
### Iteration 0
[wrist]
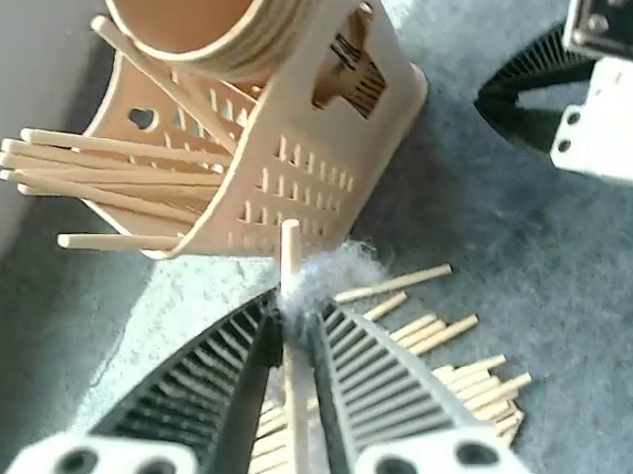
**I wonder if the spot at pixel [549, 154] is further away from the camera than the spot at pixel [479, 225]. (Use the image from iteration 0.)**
nope

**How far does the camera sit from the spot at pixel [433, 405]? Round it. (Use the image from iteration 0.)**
Roughly 9 cm from the viewpoint.


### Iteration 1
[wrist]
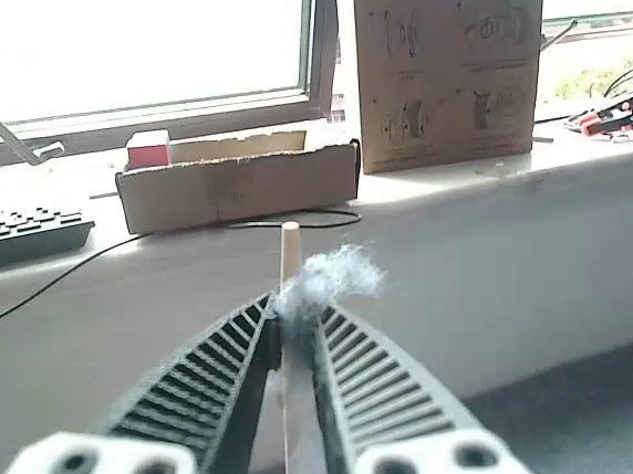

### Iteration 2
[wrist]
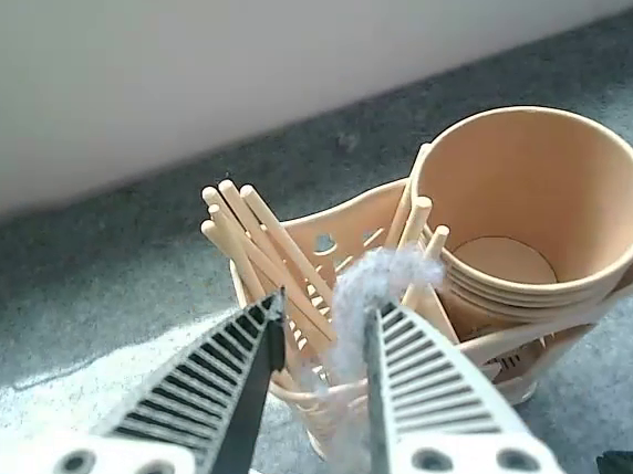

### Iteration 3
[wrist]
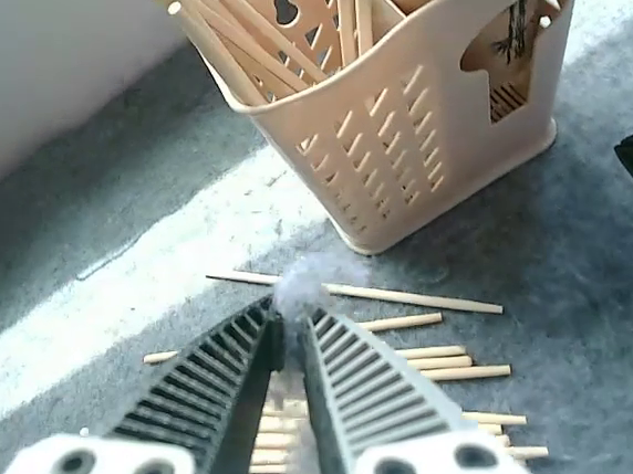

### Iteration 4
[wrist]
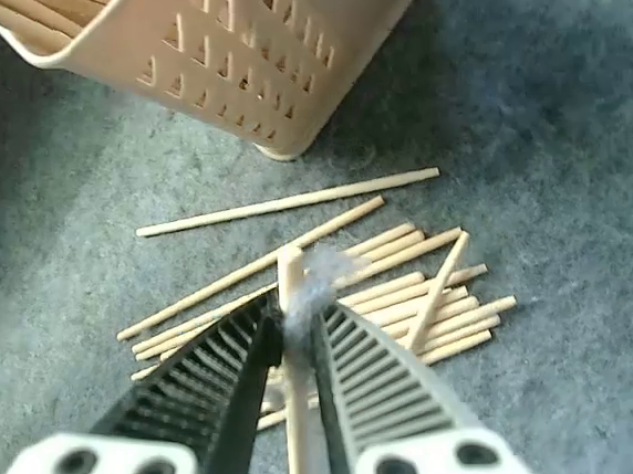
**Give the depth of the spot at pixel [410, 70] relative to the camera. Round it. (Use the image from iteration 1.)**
Depth: 45 cm.

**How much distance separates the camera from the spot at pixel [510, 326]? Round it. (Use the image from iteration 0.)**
It's roughly 29 cm from the lens.

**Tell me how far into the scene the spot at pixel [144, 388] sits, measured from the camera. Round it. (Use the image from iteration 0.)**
I'd estimate 9 cm.

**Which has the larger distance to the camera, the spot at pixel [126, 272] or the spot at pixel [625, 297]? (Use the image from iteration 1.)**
That would be the spot at pixel [625, 297].

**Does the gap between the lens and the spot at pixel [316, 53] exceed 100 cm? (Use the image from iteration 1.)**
nope

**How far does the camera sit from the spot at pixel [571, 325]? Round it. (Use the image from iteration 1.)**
The camera is 58 cm from the spot at pixel [571, 325].

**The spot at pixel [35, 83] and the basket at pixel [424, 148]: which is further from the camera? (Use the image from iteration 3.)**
The spot at pixel [35, 83], I'd say.

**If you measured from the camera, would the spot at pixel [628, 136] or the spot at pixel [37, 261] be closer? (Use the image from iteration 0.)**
The spot at pixel [628, 136] is closer to the camera.

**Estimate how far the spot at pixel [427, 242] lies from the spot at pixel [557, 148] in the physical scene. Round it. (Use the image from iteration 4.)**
My estimate is 7 cm.

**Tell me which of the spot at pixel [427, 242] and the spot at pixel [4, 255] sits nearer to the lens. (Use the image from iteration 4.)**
That's the spot at pixel [427, 242].

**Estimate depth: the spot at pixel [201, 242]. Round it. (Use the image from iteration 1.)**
The spot at pixel [201, 242] sits about 37 cm away.

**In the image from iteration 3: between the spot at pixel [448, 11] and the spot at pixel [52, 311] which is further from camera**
the spot at pixel [52, 311]

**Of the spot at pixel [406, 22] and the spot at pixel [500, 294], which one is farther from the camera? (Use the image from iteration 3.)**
It would be the spot at pixel [500, 294].

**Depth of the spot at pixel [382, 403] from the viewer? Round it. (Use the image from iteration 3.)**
The spot at pixel [382, 403] sits about 9 cm away.

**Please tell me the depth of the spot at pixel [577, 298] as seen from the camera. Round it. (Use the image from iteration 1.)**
It's roughly 56 cm from the lens.

